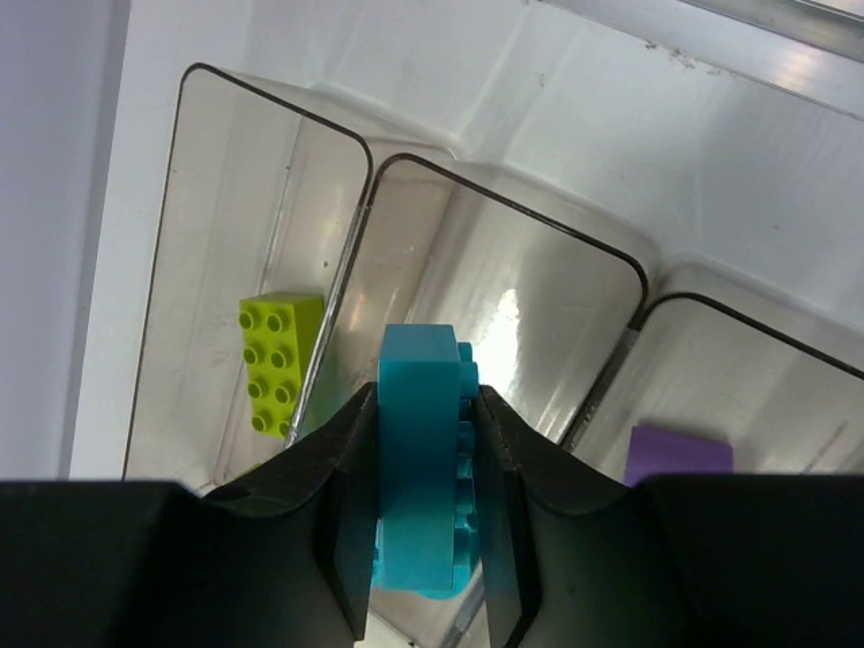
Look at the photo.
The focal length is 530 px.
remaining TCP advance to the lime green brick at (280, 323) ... 6.6 cm
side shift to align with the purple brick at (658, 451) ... 7.7 cm right
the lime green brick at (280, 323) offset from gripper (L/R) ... 6.3 cm left
